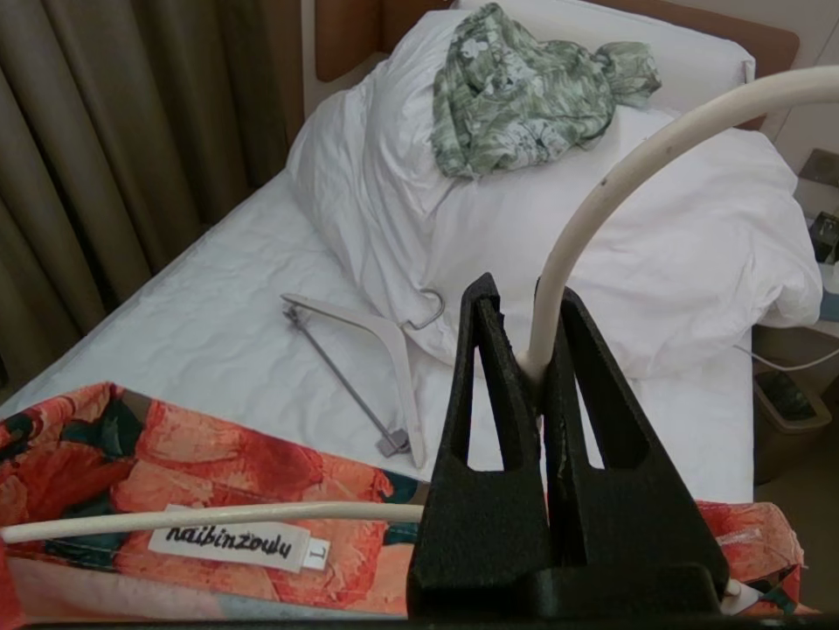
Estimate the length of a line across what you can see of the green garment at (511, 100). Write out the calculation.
Real size ≈ 30.6 cm
Endpoints: (435, 80), (607, 126)
Apparent size = √((607 - 435)² + (126 - 80)²) = 178 px
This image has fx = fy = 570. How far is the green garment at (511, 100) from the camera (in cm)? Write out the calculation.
Depth = focal length · real size / apparent size = 570 · 30.6 / 178 = 98.0 cm
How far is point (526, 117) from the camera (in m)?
0.938
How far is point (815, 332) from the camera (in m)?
1.386
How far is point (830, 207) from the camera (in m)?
1.583
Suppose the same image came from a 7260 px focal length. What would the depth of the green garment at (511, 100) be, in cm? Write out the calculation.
Depth = focal length · real size / apparent size = 7260 · 30.6 / 178 = 1248.1 cm
